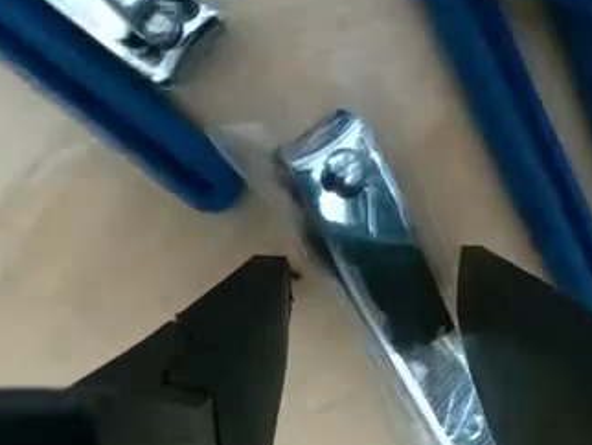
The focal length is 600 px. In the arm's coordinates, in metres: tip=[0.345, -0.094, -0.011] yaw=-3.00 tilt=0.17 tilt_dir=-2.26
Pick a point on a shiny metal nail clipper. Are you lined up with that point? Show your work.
Shiny metal nail clipper: at (366, 239)
Where the gripper would land: (367, 266)
Gap right in the image ≈ -0.003 m
Gap up in the image ≈ 0.009 m
Image right, in the arm's axes = (cos(yaw), sin(yaw)) = (cos(-3.00), sin(-3.00)) = (-0.990, -0.141)
Image up, in the arm's axes = (-sin(yaw), cos(yaw)) = (0.141, -0.990)
Move = gap right * image right + gap up * image up = -0.003 * (-0.990, -0.141) + 0.009 * (0.141, -0.990) = (0.004, -0.008) m
Goal = tip + move = (0.345, -0.094) + (0.004, -0.008) = (0.349, -0.102) m
Distance to move = sqrt(0.004^2 + (-0.008)^2) = 0.009 m
Lined up (within 0.02 m)? 0.009 < 0.02, so yes
